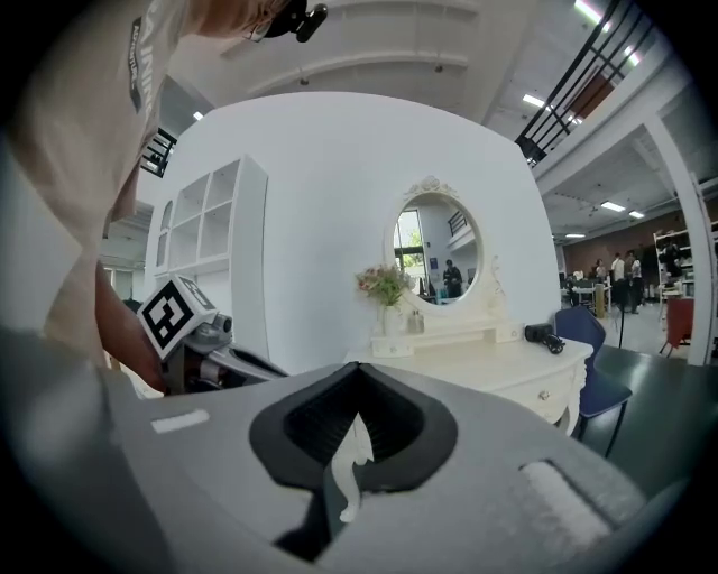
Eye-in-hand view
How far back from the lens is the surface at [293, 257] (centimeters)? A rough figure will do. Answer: 90
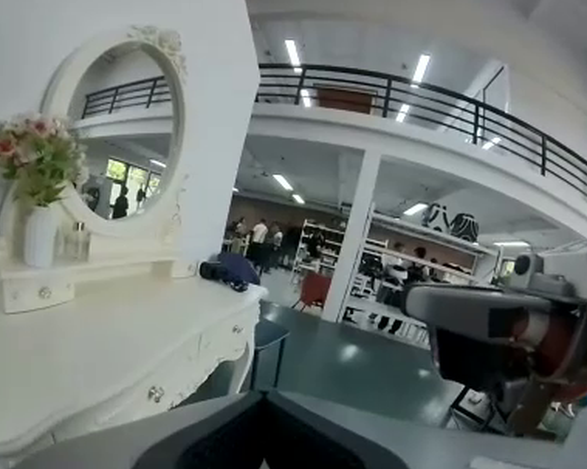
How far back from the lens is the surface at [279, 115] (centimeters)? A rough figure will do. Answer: 330
